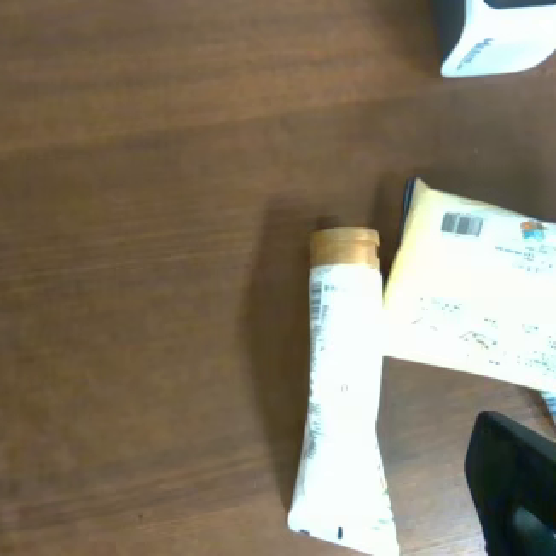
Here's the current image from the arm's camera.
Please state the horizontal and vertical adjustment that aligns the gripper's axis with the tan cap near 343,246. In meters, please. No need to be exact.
Move 0.10 meters to the right and 0.09 meters down.
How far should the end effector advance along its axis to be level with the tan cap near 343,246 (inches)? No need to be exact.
The tan cap near 343,246 is 10 inches ahead.
